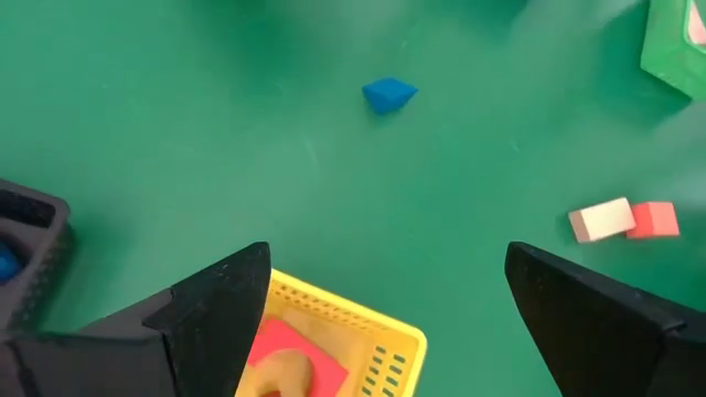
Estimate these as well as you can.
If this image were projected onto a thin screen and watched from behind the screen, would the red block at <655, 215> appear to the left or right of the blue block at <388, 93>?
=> left
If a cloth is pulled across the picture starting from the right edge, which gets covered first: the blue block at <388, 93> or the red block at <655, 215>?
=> the red block
